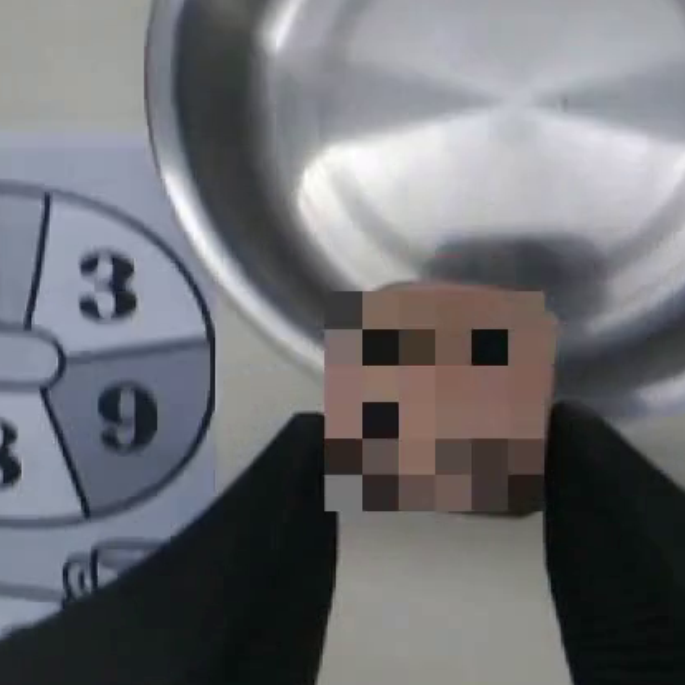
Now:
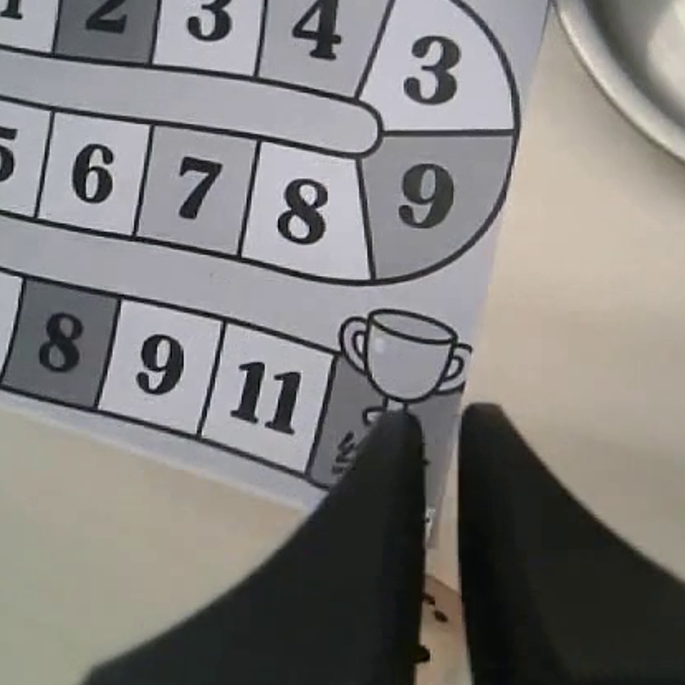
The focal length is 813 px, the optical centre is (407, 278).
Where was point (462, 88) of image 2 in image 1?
[143, 303]
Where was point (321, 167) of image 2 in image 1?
[3, 405]
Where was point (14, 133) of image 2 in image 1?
out of view
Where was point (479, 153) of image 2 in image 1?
[175, 369]
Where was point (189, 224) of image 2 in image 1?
out of view
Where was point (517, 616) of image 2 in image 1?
on the gripper
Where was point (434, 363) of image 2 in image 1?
hidden
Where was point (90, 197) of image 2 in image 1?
out of view
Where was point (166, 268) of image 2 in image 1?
out of view
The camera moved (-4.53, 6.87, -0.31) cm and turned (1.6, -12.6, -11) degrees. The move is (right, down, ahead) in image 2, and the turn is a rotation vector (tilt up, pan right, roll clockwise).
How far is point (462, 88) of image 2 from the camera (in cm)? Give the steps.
Same point in image 1: (143, 303)
Lens distortion: small
With the camera's turn undone = (143, 303) rotated by (-1.6, 12.6, 11) degrees = (327, 292)
Disparity in y = 292 - 88 = 204 px
Pixels from centre = 292 - 278 = 14 px
Depth = (focal length · move down - pixels from centre · move ahead) / disparity = (813 · 6.87 - 14 · (-0.31)) / 204 = (5585.31 - (-4.34)) / 204 = 5589.65 / 204 = 27.4 cm
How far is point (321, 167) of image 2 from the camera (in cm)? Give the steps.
Same point in image 1: (3, 405)
Lens distortion: small
With the camera's turn undone = (3, 405) rotated by (-1.6, 12.6, 11) degrees = (188, 360)
Disparity in y = 360 - 167 = 193 px
Pixels from centre = 360 - 278 = 82 px
Depth = (focal length · move down - pixels from centre · move ahead) / disparity = (813 · 6.87 - 82 · (-0.31)) / 193 = (5585.31 - (-25.42)) / 193 = 5610.73 / 193 = 29.1 cm
